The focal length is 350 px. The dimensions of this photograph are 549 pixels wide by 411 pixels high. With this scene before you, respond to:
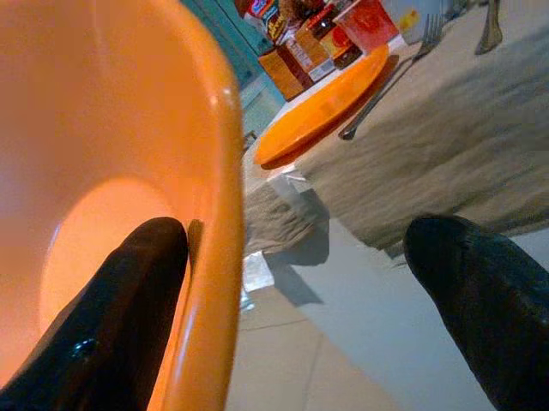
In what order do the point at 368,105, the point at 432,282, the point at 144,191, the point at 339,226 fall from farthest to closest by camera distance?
the point at 339,226
the point at 368,105
the point at 144,191
the point at 432,282

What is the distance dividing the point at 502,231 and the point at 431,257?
32.4 centimetres

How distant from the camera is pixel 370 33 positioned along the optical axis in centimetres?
56.1

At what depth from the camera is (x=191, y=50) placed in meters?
0.07

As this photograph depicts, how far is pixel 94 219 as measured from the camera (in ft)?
0.46

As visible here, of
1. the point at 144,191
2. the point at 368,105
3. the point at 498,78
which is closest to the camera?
the point at 144,191

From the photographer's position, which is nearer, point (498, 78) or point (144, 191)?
point (144, 191)

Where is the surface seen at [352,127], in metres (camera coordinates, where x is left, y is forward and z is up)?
(-0.076, 0.341, 0.074)

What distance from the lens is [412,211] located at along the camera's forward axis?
36.1 cm

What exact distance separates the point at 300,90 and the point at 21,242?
2.342ft

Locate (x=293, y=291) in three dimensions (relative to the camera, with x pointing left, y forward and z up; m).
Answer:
(-0.031, 0.561, -0.144)

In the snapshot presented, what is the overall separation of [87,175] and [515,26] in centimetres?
30.9

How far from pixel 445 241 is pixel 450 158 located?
26.7 cm

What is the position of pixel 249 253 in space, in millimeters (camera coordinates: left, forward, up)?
(37, 500, -73)

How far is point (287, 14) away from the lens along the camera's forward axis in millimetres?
702

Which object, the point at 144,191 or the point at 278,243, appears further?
the point at 278,243

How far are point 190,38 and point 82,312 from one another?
2.16 inches

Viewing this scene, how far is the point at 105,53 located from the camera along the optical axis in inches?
4.31

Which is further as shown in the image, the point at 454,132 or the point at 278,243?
the point at 278,243

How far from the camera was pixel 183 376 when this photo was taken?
53 mm

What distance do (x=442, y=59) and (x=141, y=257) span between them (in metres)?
0.33

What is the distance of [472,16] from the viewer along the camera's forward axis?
34.8 cm

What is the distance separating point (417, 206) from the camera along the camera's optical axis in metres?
0.36
